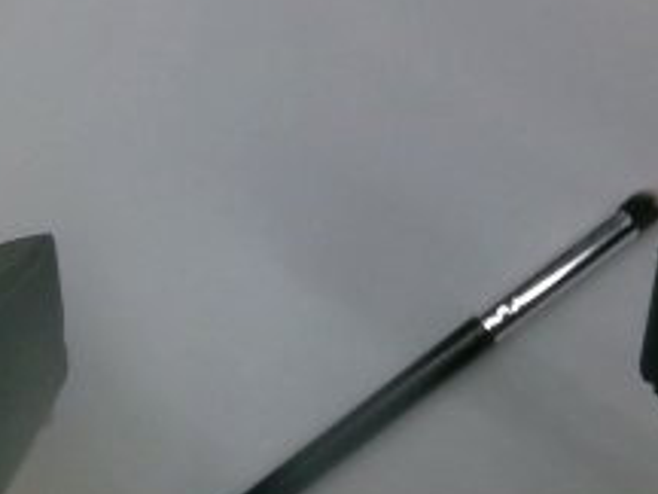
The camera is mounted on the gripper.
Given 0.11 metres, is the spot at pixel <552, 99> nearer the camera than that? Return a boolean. False
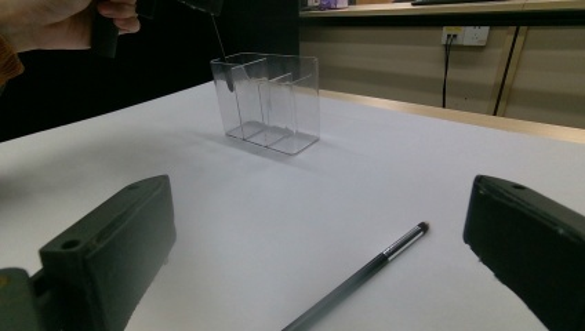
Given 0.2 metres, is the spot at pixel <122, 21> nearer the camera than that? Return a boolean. False
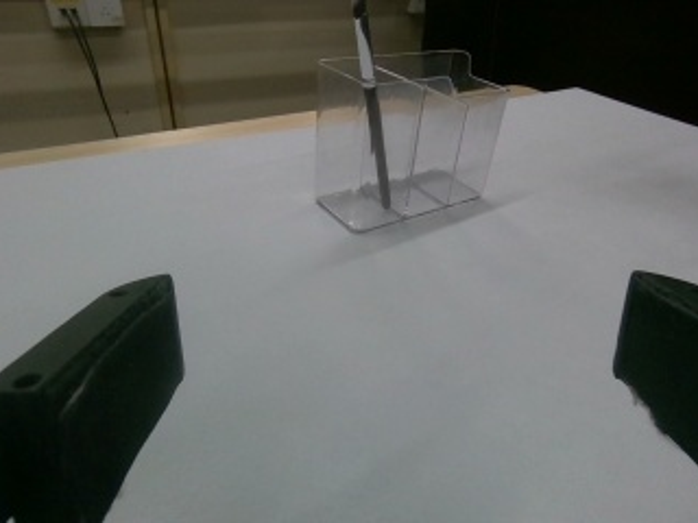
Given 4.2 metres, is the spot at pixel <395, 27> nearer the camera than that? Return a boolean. True
